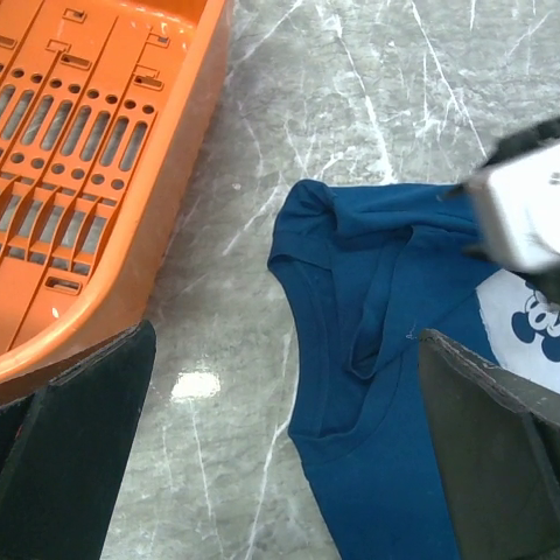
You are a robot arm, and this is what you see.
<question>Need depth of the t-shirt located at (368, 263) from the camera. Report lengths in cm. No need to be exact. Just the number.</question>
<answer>39</answer>
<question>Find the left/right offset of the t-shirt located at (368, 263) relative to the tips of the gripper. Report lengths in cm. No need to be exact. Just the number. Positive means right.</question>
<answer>6</answer>
